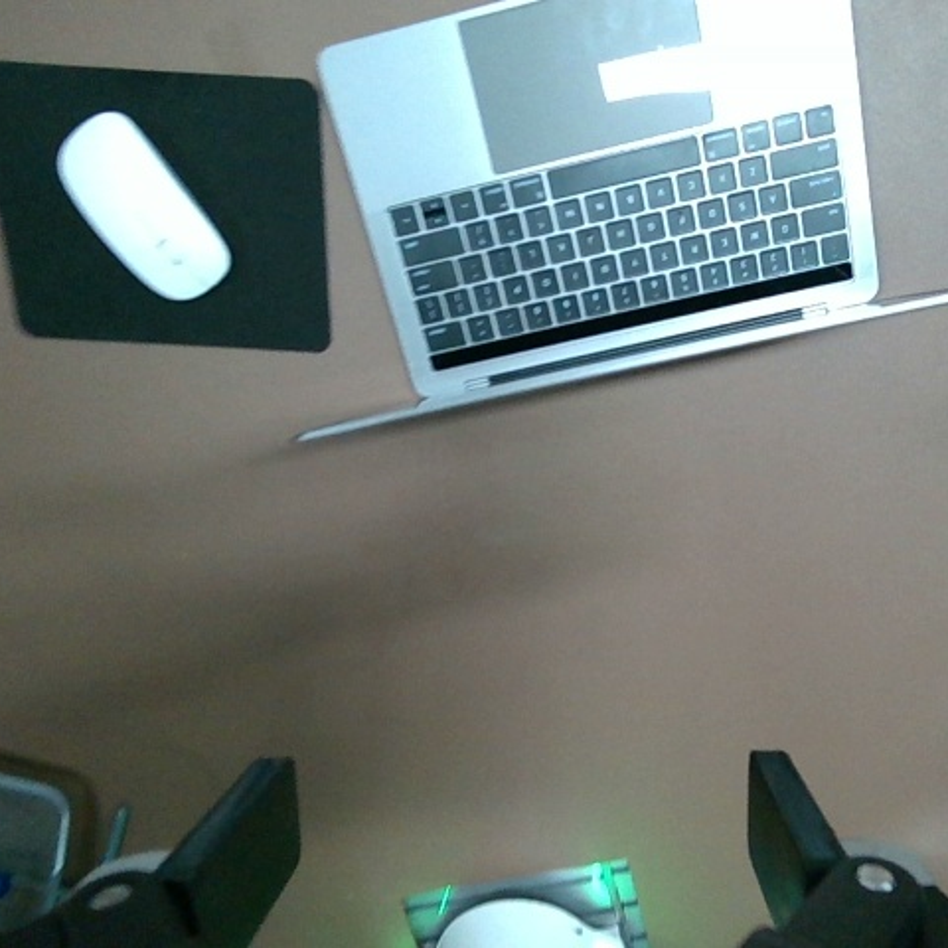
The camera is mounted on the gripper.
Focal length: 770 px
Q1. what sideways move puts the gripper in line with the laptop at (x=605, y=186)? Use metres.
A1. That's 0.028 m right.

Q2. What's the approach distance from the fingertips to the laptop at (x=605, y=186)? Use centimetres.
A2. 31.5 cm forward.

